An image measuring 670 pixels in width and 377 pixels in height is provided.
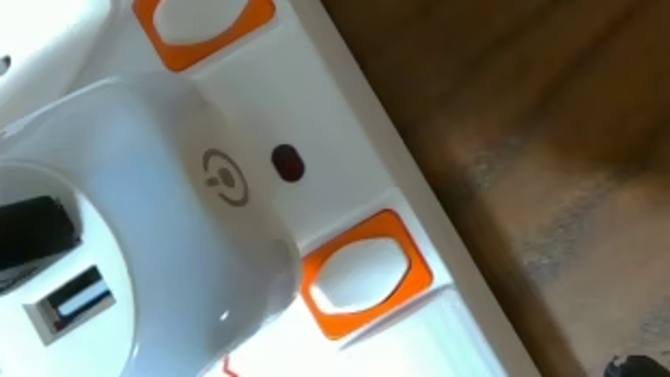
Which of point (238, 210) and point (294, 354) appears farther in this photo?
point (294, 354)

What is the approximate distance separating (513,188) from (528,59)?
0.024m

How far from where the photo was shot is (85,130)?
0.097 meters

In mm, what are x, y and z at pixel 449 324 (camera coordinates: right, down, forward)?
(20, 23, 120)

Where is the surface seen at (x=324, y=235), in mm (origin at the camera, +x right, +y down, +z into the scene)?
(-1, 8, 121)

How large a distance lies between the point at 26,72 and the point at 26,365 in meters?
0.055

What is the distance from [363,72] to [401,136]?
1.5 cm

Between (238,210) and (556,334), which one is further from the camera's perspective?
(556,334)

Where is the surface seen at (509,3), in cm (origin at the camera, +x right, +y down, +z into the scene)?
(3.2, -3.4, 12.4)

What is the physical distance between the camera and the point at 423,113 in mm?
134

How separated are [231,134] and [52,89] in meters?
0.041

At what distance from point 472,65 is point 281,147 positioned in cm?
3.9

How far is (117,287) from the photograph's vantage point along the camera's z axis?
0.095 metres

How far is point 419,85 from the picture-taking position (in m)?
0.133

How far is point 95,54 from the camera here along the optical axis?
12.6 centimetres

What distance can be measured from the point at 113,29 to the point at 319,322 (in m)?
0.062

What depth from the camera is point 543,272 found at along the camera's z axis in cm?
13.1

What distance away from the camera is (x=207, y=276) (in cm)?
9.6

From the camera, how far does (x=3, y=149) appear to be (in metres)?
0.101

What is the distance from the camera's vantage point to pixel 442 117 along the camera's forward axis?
0.133m

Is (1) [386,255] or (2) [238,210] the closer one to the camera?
(2) [238,210]
